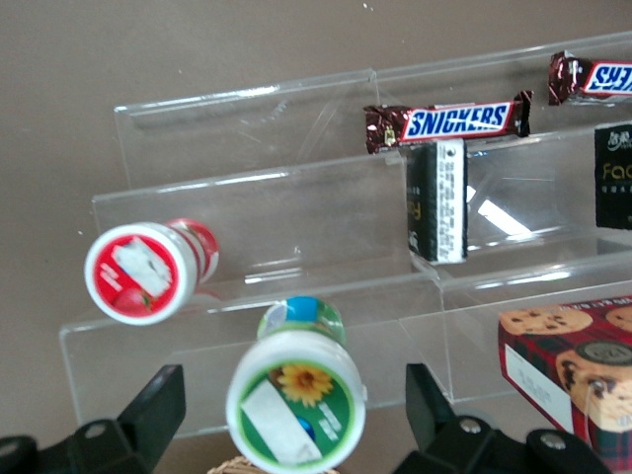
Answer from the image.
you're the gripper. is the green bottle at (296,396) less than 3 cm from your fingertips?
yes
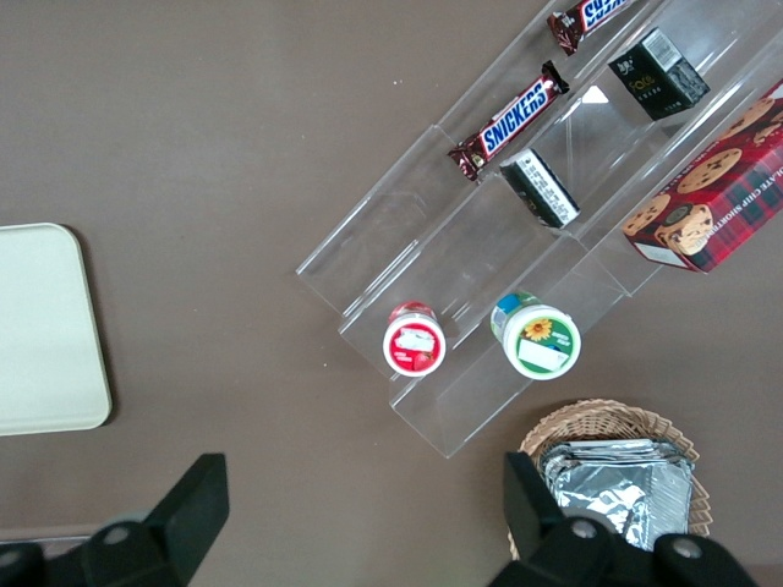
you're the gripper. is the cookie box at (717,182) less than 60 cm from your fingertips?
yes
